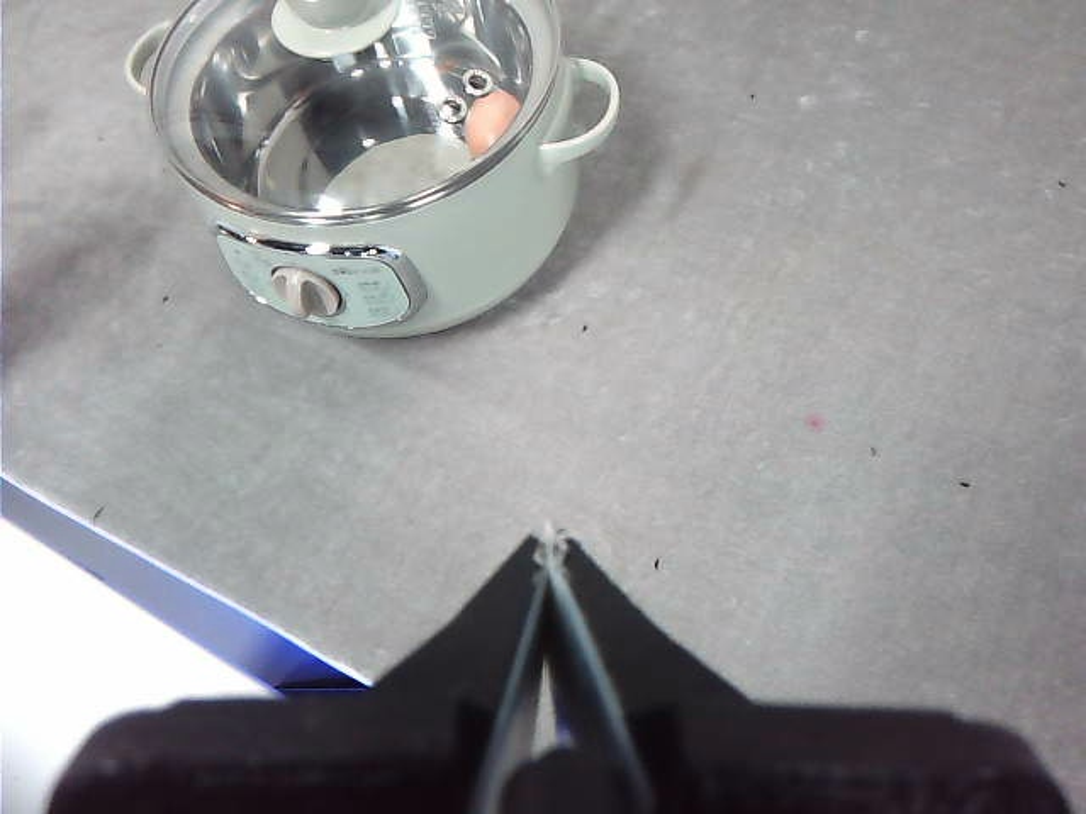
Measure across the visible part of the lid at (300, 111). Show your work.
Physical size ≈ 21.9 cm
Edge pixels: (153, 111), (538, 111)
Size in the image = 538 - 153 = 385 px
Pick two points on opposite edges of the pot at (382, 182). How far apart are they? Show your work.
Physical size ≈ 22.8 cm
Edge pixels: (175, 167), (577, 167)
Size in the image = 577 - 175 = 402 px
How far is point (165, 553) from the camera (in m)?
0.463
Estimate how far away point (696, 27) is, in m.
0.616
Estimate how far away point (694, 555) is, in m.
0.441
